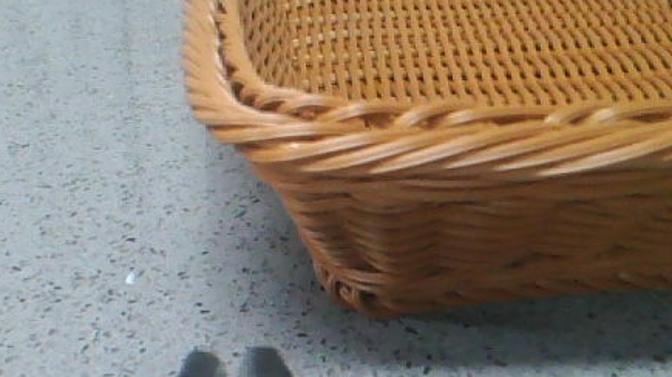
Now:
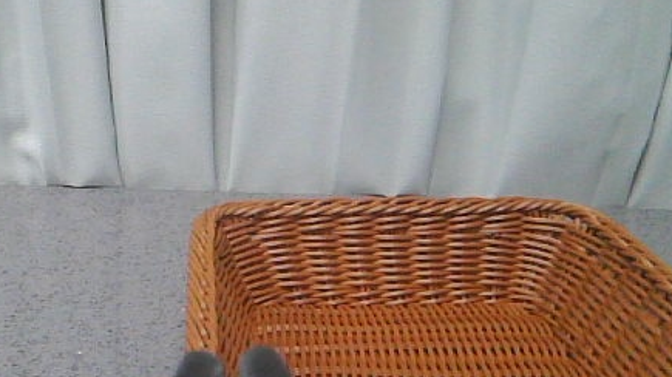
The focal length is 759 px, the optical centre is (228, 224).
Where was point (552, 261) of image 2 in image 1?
out of view
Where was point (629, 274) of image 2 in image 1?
out of view
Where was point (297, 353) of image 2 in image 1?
out of view
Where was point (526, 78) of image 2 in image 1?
out of view
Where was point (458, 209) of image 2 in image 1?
out of view
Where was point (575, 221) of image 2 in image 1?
out of view
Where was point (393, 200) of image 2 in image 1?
out of view
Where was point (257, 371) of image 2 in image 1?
on the gripper
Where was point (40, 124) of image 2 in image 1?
out of view
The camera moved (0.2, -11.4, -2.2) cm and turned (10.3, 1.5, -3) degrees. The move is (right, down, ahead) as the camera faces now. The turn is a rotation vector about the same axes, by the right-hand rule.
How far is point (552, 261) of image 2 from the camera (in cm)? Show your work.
Same point in image 1: out of view, so can't triangulate
Depth by eye ≈ 45.3 cm
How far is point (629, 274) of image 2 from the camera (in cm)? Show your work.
Same point in image 1: out of view, so can't triangulate
Depth by eye ≈ 39.9 cm
